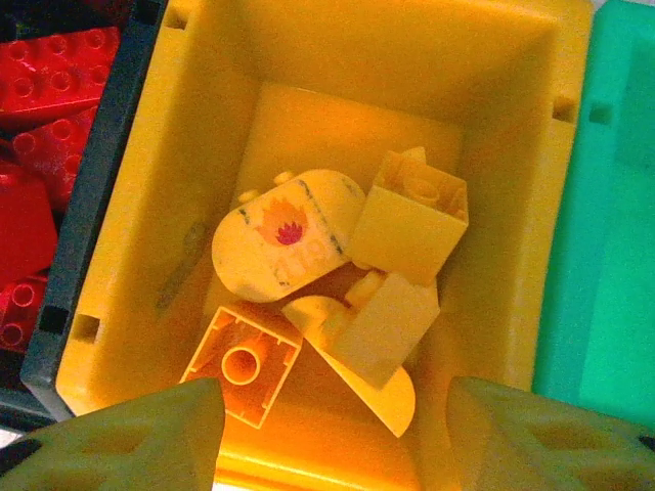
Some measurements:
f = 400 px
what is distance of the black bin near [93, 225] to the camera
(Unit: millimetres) 107 mm
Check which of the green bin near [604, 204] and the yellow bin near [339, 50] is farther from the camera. The yellow bin
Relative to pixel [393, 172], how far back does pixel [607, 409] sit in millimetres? 39 mm
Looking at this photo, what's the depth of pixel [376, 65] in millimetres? 154 mm
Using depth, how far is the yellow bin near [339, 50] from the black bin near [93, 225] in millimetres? 105 mm
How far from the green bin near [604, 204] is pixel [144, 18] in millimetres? 138 mm
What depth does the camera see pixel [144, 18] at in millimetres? 113 mm
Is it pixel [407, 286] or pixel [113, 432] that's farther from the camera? Pixel [407, 286]
